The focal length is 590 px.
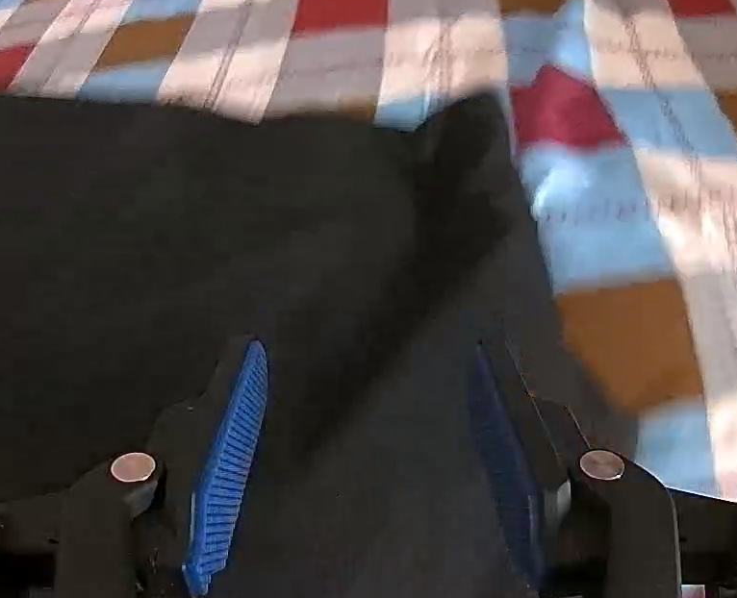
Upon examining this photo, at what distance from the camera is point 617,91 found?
1.087ft

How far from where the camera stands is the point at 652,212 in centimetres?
27.8

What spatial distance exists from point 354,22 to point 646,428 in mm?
331

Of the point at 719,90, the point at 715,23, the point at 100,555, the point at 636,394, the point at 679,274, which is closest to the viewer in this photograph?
the point at 100,555

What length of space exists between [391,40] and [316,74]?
2.38 inches

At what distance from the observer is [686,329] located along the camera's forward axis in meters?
0.247

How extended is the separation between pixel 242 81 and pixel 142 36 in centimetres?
12.1

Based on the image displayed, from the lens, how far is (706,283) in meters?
0.257

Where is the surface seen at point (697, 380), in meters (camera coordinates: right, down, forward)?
(0.145, 0.041, 0.234)

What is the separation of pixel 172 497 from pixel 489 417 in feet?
0.171

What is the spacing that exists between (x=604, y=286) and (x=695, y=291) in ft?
0.155

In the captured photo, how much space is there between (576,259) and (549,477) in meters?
0.215

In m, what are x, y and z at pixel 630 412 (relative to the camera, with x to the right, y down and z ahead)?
(0.110, 0.051, 0.232)

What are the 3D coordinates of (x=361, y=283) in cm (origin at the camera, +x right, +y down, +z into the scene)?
(-0.3, -0.6, 21.3)

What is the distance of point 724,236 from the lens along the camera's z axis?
0.877 ft

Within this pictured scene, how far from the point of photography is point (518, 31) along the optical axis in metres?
0.371

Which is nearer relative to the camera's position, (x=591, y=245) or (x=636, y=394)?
(x=636, y=394)

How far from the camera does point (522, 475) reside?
0.078 m

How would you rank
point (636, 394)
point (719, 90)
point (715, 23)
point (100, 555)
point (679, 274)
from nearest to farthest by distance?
1. point (100, 555)
2. point (636, 394)
3. point (679, 274)
4. point (719, 90)
5. point (715, 23)

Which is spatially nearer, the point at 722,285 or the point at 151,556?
the point at 151,556

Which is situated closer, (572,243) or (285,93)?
(572,243)

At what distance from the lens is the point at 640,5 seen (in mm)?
381

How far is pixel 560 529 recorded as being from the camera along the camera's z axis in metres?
0.071
